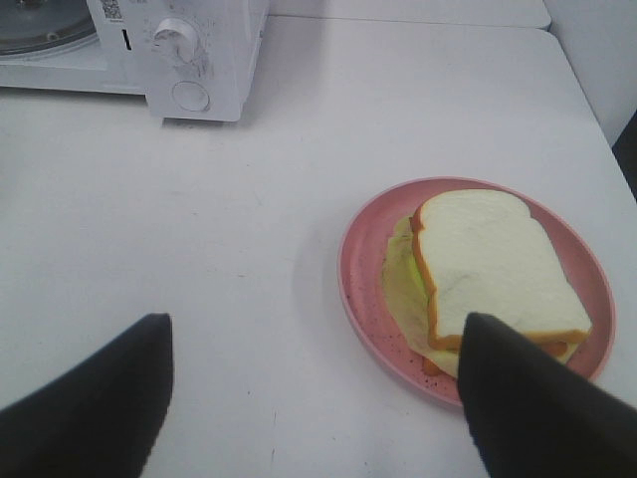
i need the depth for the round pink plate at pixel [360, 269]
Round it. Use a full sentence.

The round pink plate at pixel [360, 269] appears at a camera distance of 0.41 m.

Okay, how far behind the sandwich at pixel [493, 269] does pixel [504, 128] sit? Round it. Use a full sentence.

Measured from the camera, pixel [504, 128] sits behind the sandwich at pixel [493, 269] by 0.19 m.

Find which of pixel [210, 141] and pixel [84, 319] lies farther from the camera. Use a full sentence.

Ranking pixel [210, 141] and pixel [84, 319] by depth, the farther comes out as pixel [210, 141].

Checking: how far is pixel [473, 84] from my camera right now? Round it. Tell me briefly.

The camera is separated from pixel [473, 84] by 0.60 m.

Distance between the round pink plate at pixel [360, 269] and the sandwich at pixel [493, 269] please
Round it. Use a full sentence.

Taking depth into account, the round pink plate at pixel [360, 269] and the sandwich at pixel [493, 269] are 0.11 m apart.

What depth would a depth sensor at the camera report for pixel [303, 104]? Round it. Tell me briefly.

The z-distance from the camera to pixel [303, 104] is 0.57 m.

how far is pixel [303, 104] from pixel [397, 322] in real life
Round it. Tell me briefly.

The estimated distance from pixel [303, 104] to pixel [397, 322] is 0.29 m.

